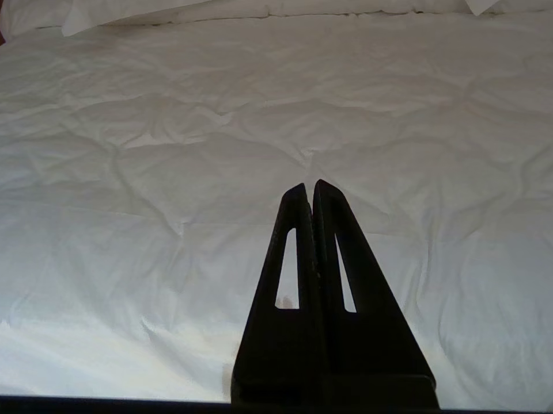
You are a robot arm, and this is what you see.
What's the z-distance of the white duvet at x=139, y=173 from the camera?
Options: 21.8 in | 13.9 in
21.8 in
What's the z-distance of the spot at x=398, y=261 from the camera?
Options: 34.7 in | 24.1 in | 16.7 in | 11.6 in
16.7 in
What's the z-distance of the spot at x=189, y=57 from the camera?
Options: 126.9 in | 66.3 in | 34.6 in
34.6 in
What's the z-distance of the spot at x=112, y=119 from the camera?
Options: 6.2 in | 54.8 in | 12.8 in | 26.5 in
26.5 in
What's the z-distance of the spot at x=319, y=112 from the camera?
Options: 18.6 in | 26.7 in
26.7 in
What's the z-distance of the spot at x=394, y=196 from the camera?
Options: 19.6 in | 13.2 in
19.6 in
